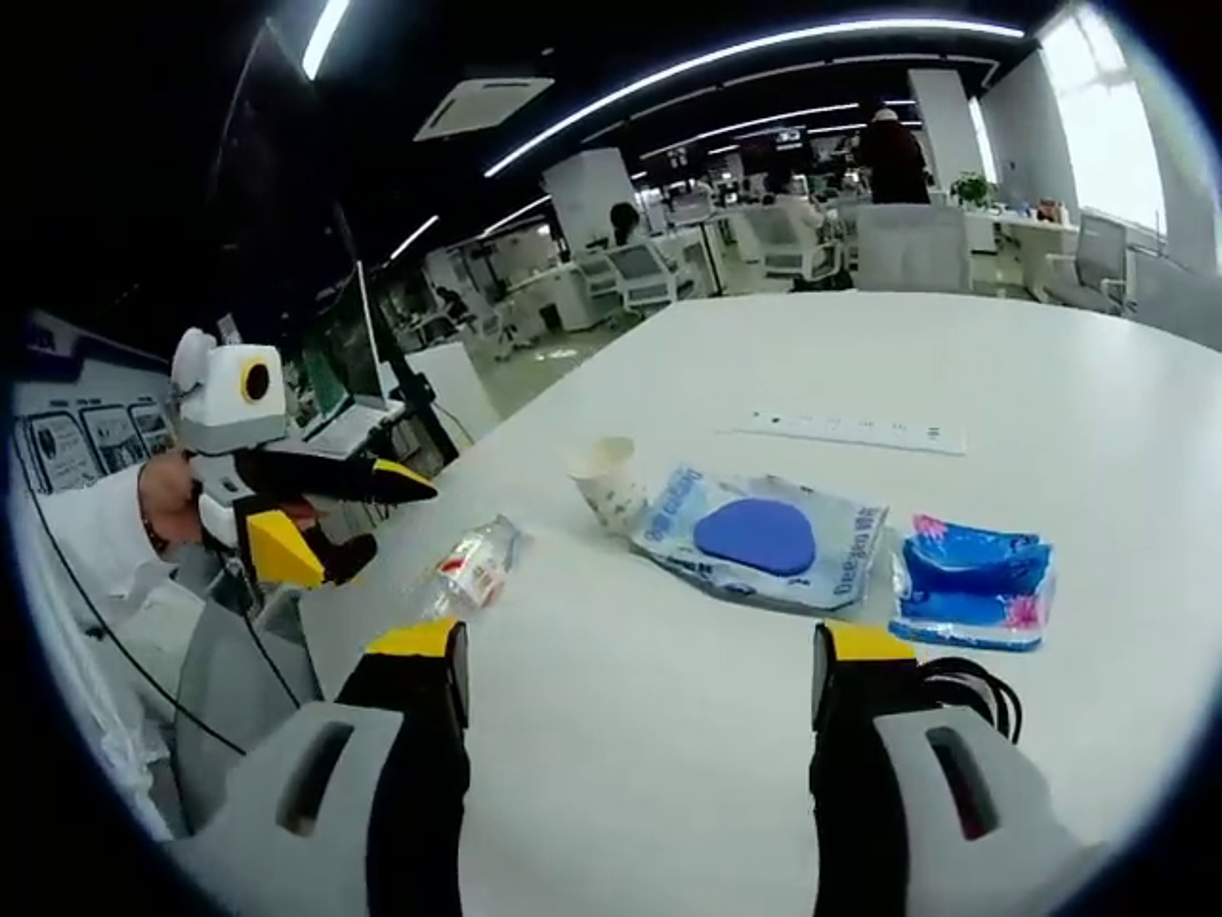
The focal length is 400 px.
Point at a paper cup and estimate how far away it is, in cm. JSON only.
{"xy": [600, 472], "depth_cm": 38.1}
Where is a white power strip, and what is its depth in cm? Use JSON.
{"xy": [892, 434], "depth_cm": 37.8}
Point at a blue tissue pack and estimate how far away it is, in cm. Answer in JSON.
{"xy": [770, 539], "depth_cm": 31.4}
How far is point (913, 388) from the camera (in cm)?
42.9
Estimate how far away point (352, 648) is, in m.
0.345
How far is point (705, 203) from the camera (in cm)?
308.6
